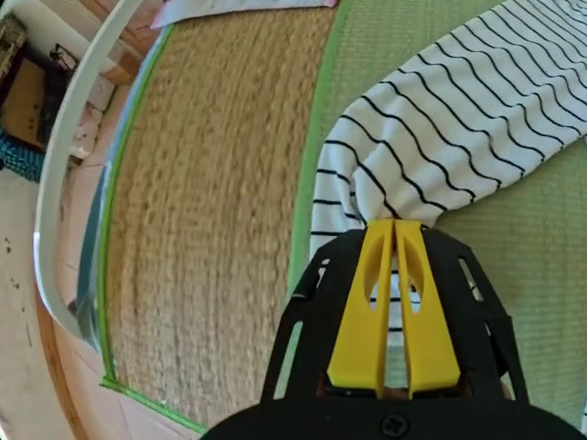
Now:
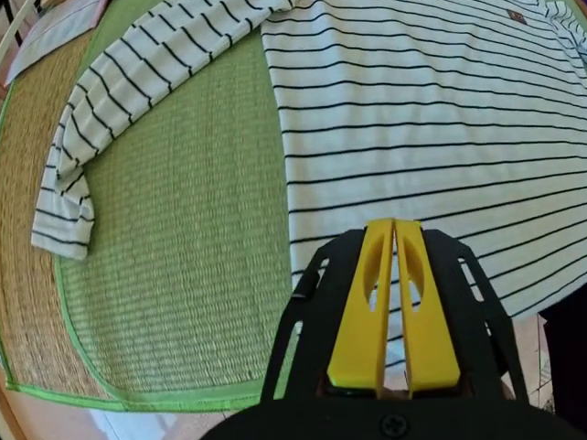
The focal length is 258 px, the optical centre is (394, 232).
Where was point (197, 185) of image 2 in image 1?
[531, 286]
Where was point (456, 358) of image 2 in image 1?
on the gripper
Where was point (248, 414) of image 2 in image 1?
on the gripper
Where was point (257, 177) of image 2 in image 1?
[578, 291]
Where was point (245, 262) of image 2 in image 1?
[553, 364]
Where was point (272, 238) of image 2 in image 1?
[576, 346]
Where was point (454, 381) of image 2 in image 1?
on the gripper
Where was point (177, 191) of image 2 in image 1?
[511, 287]
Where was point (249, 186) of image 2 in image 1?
[572, 298]
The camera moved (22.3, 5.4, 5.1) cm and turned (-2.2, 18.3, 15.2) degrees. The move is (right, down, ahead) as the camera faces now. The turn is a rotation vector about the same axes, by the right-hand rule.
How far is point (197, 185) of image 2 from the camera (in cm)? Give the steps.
In image 1: (531, 286)
Lens distortion: too large to triangulate
Depth by eye ≈ 17.9 cm
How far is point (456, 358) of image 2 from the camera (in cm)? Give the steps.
In image 1: it moves with the camera, so can't triangulate
Depth by eye ≈ 6.7 cm
